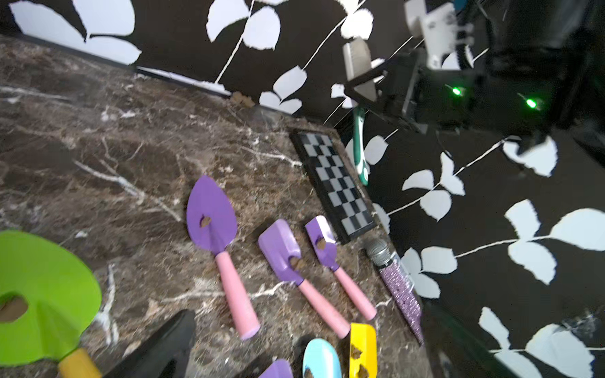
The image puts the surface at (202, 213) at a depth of 328 mm.
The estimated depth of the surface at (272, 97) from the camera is 601 mm.
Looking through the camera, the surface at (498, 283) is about 556 mm away.
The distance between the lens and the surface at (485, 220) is 573 mm.
